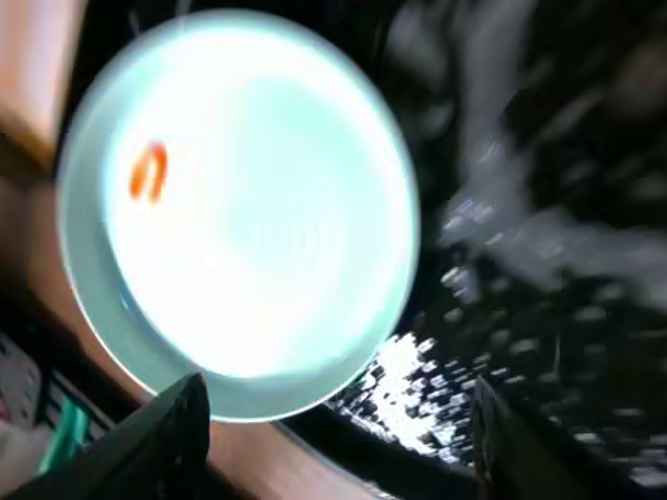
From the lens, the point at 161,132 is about 246 millimeters away.
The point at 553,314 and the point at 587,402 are 39 millimeters apart.
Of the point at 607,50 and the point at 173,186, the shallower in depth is the point at 607,50.
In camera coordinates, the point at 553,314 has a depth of 188 millimeters.
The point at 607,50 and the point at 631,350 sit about 116 millimeters from each other.
